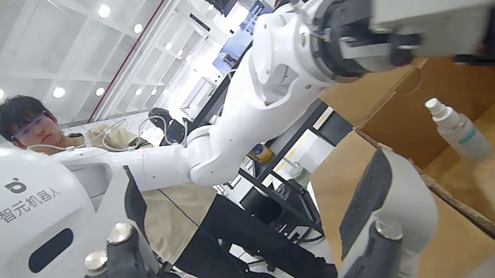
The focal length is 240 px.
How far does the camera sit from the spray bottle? 31.8 cm
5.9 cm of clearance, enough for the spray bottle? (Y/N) Y
